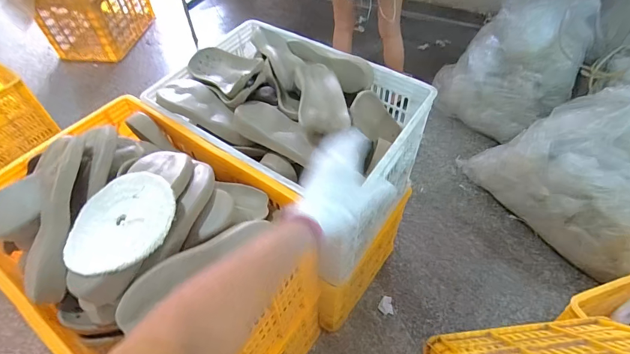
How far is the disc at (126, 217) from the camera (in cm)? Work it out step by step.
Edges: (69, 270), (168, 182)
True size ≈ 22.1 cm
Size in the image = √((168 - 69)² + (270 - 182)²) = 132 px
Focal length ≈ 360 px
Distance = focal length · true size / size in the image = 360 · 22.1 / 132 = 60.3 cm
